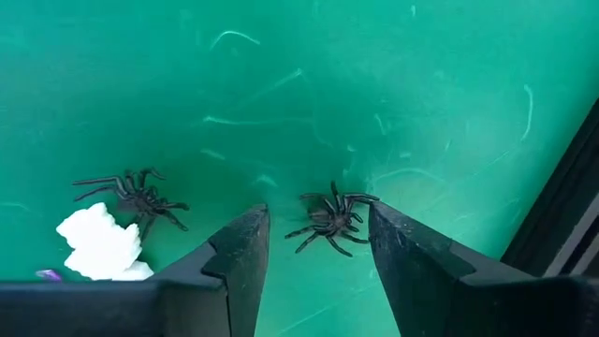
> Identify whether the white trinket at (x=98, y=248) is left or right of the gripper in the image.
Looks like left.
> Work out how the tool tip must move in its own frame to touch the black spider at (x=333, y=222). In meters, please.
Head 0.003 m to the right, 0.003 m down and 0.003 m forward.
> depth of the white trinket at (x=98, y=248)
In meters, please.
I'd estimate 0.093 m.
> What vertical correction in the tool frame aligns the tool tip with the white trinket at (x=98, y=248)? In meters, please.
Jog 0.001 m down.
